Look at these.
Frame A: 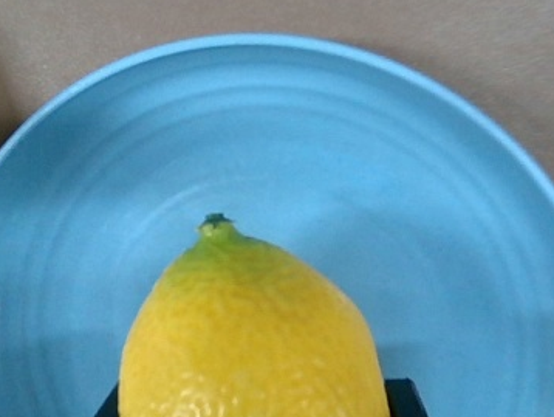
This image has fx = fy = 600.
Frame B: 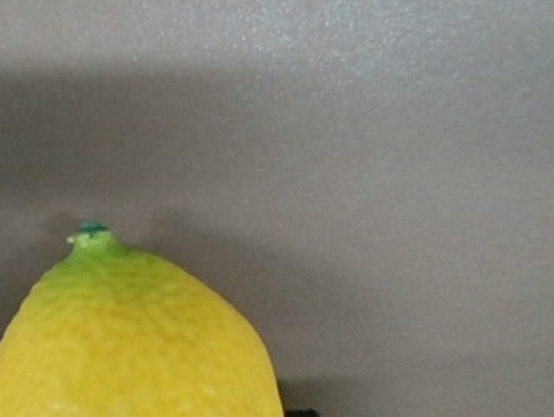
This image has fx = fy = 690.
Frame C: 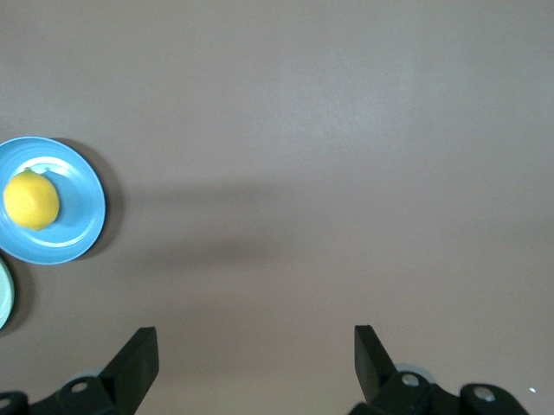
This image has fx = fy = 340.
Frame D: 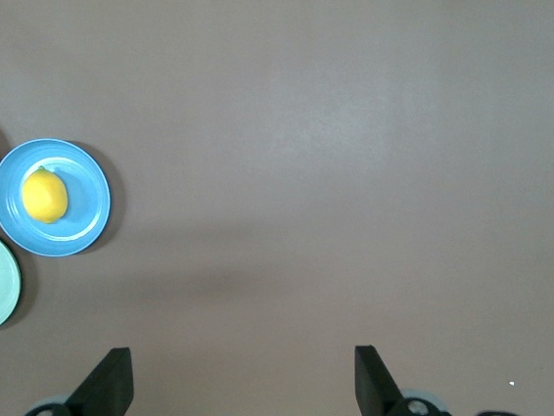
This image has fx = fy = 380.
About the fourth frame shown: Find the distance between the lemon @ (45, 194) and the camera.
Approx. 58.7 centimetres.

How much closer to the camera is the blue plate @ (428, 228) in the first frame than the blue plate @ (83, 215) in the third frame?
35.7 centimetres.

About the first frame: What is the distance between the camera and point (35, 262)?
Approx. 19.4 centimetres.

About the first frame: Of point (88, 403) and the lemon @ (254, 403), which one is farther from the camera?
Point (88, 403).

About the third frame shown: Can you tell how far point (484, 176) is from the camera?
Approx. 51.6 centimetres.

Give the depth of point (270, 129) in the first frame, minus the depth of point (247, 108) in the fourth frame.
-45.9 centimetres.

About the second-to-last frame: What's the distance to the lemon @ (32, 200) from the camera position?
Approx. 47.4 centimetres.

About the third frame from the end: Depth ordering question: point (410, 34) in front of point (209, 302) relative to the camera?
No.

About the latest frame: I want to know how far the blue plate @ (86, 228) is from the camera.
Approx. 64.7 centimetres.

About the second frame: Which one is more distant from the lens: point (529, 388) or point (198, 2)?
Point (529, 388).

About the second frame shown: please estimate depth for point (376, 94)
Approx. 15.8 centimetres.

